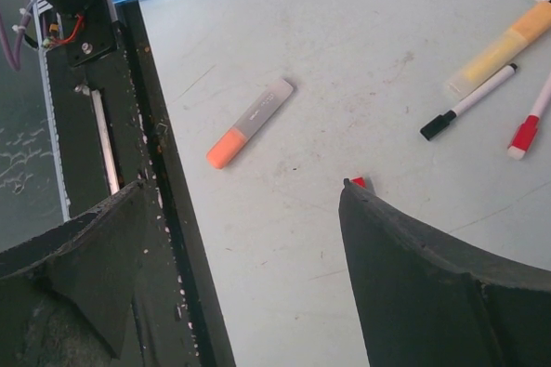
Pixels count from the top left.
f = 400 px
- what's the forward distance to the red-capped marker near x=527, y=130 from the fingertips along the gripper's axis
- 14.7 cm
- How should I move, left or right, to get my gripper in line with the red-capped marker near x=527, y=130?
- right
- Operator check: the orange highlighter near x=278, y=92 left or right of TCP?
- right
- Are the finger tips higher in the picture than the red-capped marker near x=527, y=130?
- no
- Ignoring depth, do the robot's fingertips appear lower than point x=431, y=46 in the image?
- yes
